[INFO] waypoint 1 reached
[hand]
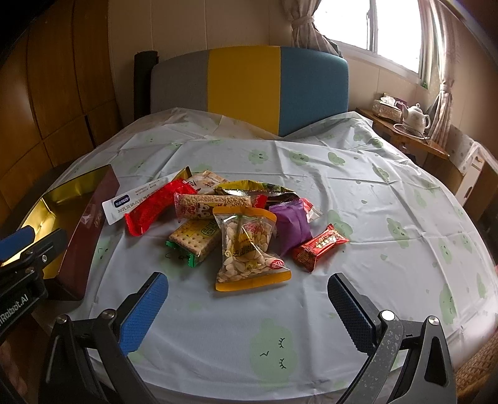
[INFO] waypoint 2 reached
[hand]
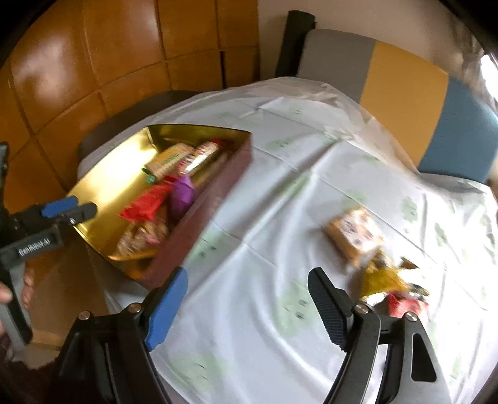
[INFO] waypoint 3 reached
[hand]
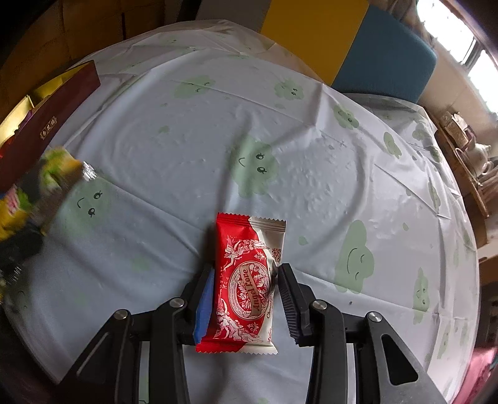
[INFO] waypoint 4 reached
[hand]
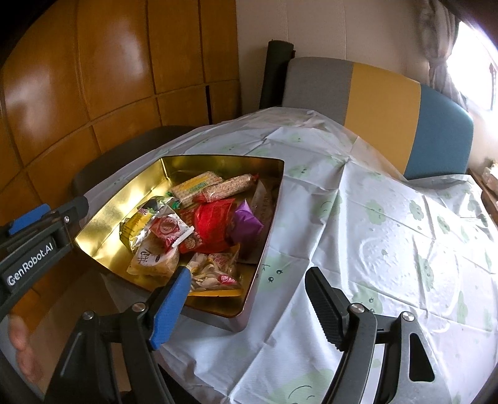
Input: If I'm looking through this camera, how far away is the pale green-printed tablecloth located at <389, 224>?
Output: 11.0 inches
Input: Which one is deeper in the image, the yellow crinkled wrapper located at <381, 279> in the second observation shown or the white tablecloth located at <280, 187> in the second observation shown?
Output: the white tablecloth
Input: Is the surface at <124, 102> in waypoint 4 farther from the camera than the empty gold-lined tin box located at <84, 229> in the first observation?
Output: yes
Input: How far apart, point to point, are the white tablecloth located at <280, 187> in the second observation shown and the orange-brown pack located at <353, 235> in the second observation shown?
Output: 5.3 inches
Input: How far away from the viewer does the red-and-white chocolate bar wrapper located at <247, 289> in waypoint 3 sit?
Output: 4.2 inches
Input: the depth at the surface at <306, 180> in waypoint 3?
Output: 6.7 inches
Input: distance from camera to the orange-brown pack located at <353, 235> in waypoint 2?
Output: 8.4 inches
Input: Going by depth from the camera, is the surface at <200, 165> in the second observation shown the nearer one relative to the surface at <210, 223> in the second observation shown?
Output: no
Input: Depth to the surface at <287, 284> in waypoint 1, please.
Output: 8.0 inches
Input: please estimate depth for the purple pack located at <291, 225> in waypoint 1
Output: 8.8 inches
